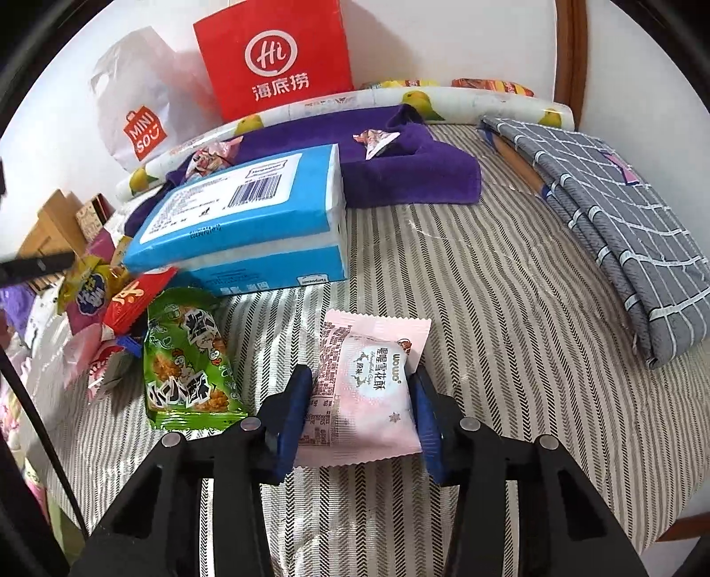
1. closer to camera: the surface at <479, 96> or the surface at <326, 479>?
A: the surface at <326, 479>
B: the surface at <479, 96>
A
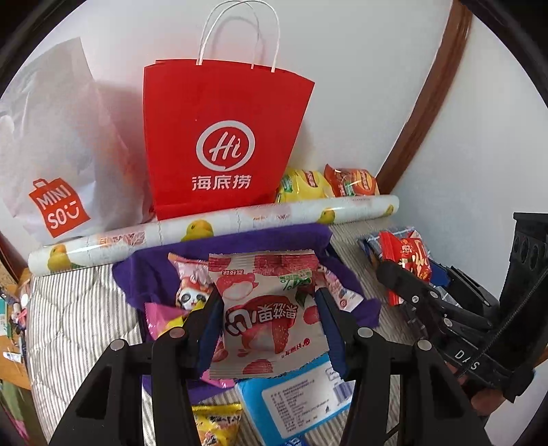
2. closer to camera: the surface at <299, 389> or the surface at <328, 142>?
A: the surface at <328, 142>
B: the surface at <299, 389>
B
